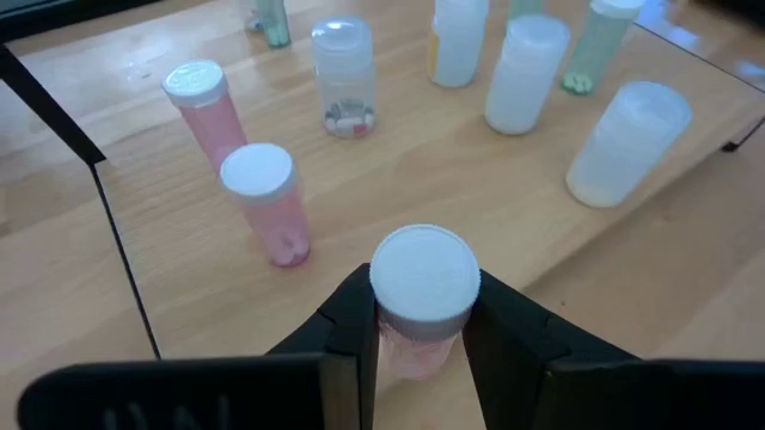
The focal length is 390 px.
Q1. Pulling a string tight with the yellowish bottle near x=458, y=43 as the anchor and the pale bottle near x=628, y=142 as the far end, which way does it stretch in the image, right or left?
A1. right

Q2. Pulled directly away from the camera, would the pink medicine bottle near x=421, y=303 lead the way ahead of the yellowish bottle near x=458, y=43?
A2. no

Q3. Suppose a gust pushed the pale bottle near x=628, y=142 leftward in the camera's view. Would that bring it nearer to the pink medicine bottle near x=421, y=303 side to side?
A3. yes

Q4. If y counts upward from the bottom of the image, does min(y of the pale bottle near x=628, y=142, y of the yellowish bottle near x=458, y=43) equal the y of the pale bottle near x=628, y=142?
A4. yes

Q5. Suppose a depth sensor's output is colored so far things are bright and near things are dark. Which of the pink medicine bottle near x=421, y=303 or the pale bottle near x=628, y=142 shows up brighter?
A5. the pale bottle

